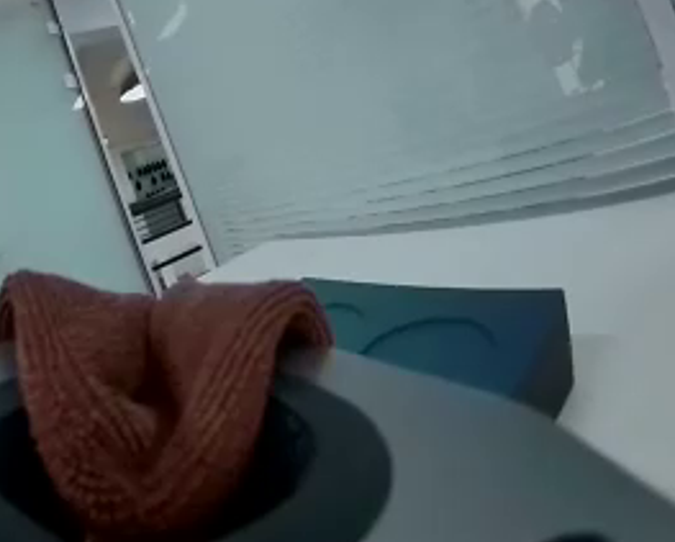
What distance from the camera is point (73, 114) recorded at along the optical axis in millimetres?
1487

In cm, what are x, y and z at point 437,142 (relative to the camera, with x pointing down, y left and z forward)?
(-16.8, -14.7, 55.8)

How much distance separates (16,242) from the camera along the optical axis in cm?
138.5

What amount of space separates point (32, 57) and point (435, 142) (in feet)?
6.359

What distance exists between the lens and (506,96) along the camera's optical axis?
464 millimetres

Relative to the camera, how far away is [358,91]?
1.931ft

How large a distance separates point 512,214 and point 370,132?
237mm

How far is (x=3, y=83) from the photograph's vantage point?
3.960 ft

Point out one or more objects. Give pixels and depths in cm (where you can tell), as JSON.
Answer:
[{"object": "cloth", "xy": [147, 425]}, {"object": "box", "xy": [460, 337], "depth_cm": 25.2}]

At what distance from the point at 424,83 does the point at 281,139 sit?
0.330 m

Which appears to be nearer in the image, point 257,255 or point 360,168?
point 360,168

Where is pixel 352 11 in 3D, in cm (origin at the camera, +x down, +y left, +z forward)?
(-36.7, -5.1, 51.0)

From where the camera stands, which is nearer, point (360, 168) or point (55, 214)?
point (360, 168)

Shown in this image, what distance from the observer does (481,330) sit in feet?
0.828

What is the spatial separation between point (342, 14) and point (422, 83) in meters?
0.162

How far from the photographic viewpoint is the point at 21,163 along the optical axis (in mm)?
1344

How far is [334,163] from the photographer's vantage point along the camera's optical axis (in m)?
0.696

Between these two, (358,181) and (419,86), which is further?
(358,181)
